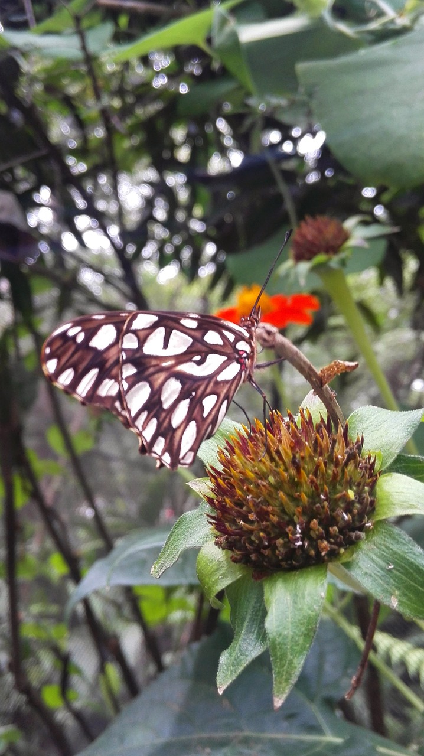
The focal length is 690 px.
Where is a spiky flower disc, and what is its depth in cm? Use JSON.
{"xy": [291, 494], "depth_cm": 11.1}
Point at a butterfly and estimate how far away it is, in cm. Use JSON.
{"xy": [157, 372], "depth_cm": 14.4}
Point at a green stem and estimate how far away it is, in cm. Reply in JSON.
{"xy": [359, 332], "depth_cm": 17.6}
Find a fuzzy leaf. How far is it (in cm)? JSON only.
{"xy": [292, 622], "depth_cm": 9.7}
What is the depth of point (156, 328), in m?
0.141
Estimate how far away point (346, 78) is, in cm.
15.4
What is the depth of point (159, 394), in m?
0.144
